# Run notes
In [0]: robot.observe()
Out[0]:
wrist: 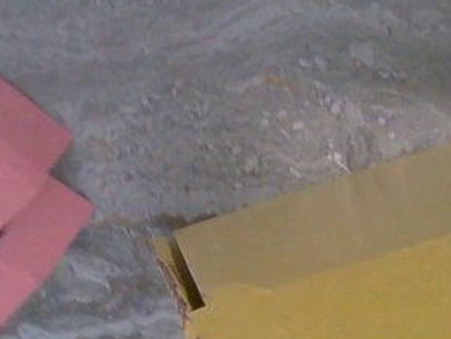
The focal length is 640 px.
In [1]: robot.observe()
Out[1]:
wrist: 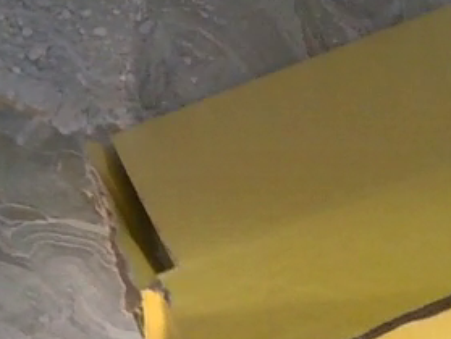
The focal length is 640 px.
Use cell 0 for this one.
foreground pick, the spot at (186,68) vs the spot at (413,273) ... The spot at (413,273).
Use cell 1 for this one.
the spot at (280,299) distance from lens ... 3.2 in.
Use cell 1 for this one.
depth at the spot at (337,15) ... 9.3 in.
